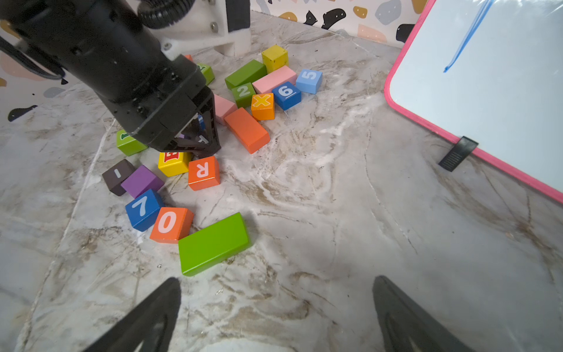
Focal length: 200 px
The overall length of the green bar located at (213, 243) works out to 61 millimeters.
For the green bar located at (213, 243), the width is 32 millimeters.
